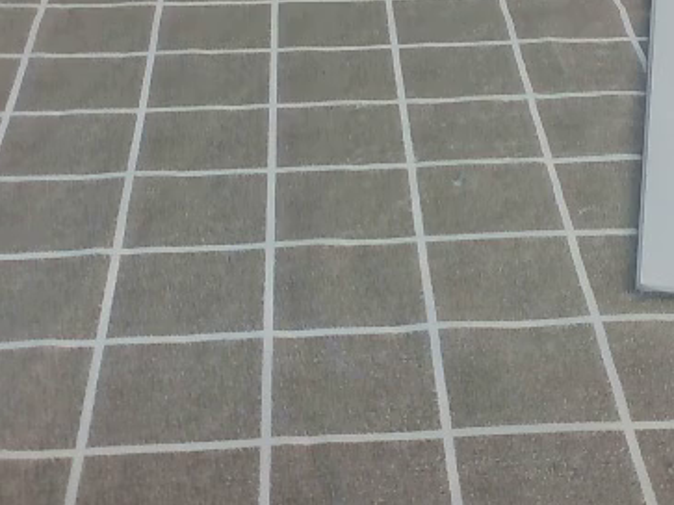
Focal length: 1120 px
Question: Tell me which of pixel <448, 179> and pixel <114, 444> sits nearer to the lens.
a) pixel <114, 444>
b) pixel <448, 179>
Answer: a) pixel <114, 444>

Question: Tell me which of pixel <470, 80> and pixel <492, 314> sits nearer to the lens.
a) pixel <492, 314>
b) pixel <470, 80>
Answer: a) pixel <492, 314>

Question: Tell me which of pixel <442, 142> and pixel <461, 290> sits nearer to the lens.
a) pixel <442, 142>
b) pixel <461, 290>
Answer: b) pixel <461, 290>

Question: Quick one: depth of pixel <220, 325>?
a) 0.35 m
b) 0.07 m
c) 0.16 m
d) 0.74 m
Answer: a) 0.35 m

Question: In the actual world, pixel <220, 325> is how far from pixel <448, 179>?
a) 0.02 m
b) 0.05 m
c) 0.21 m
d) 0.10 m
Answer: d) 0.10 m

